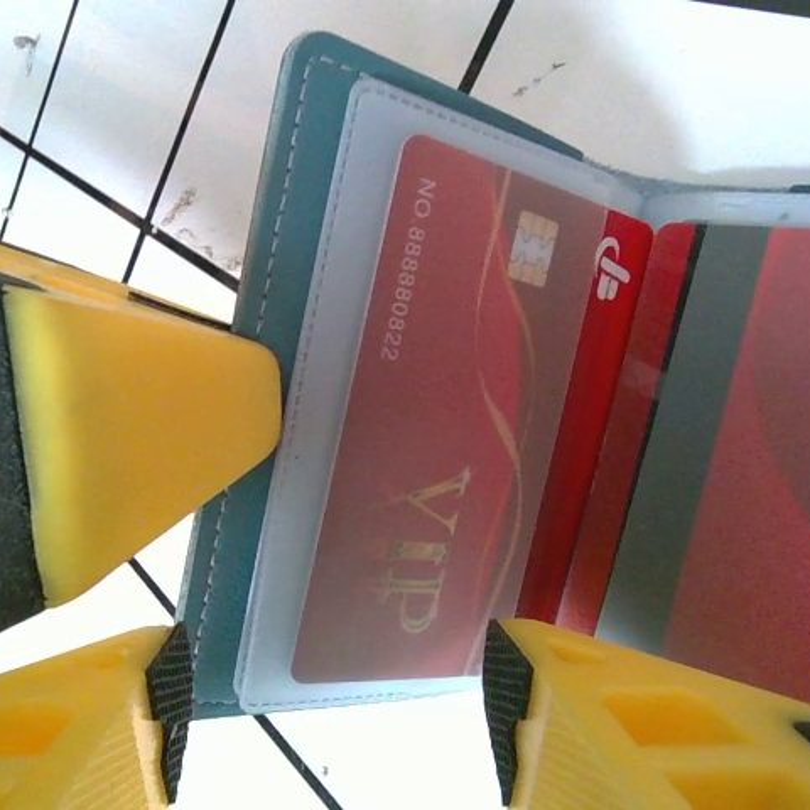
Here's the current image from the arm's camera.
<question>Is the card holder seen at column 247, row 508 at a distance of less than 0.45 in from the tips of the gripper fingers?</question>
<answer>no</answer>
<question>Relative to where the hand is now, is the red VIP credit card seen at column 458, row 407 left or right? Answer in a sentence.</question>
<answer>For alignment with the red VIP credit card seen at column 458, row 407, the direction of travel is right.</answer>
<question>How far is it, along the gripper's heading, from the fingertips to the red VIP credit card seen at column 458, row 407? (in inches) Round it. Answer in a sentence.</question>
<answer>Along where the gripper points, the separation between its tips and the red VIP credit card seen at column 458, row 407 is 1 in.</answer>
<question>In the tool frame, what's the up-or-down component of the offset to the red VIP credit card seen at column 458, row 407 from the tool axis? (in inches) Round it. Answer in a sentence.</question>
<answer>The TCP, moving up or down in the tool frame to center on the red VIP credit card seen at column 458, row 407, needs to go 1 in up.</answer>
